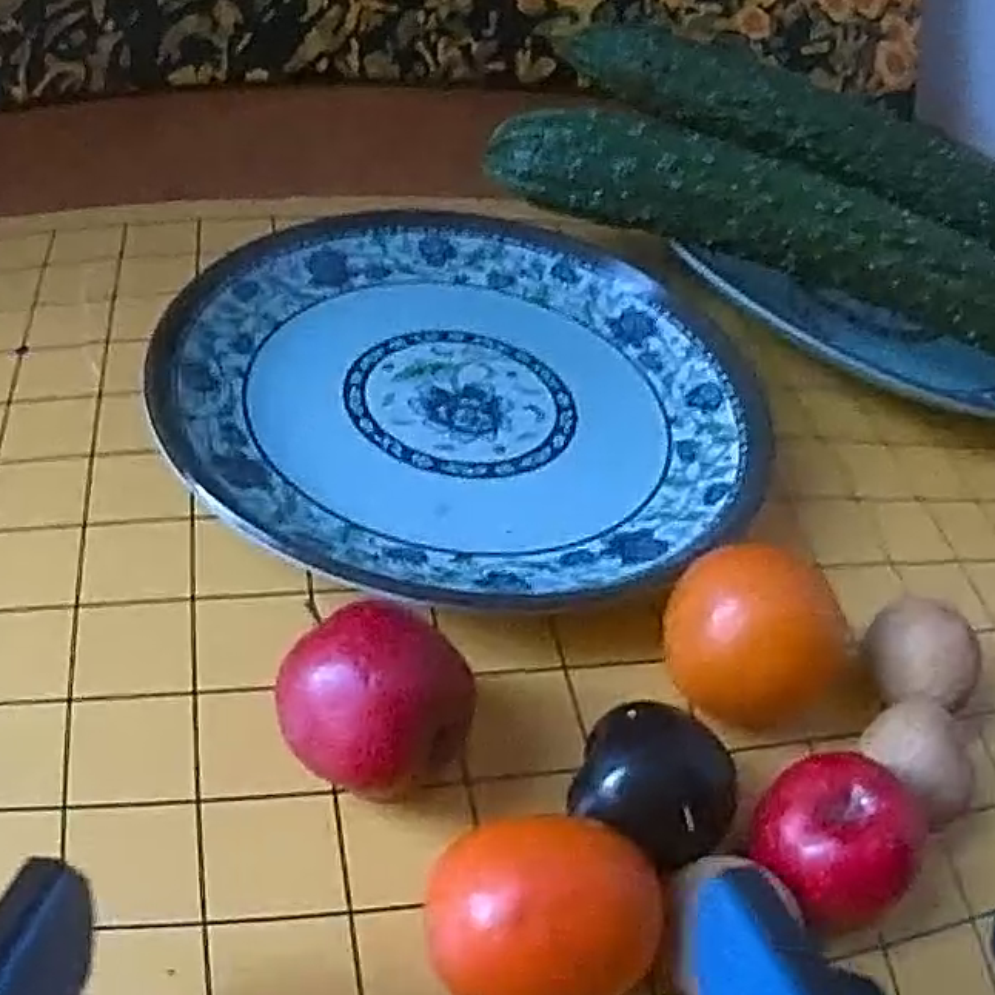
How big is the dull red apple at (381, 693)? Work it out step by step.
Physical size ~ 3.0 cm
Edge pixels: (306, 768), (443, 632)
Size in pixels = sqrt((443 - 306)**2 + (768 - 632)**2) = 193 px
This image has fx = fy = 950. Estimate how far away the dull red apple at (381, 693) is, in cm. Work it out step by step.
Distance = focal length * physical size / size in pixels = 950 * 3.0 / 193 = 14.8 cm
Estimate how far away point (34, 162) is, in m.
0.32
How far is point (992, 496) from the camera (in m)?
0.23
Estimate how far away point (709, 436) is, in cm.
22.0
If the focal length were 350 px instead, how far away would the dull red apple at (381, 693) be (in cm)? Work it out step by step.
Distance = focal length * physical size / size in pixels = 350 * 3.0 / 193 = 5.4 cm
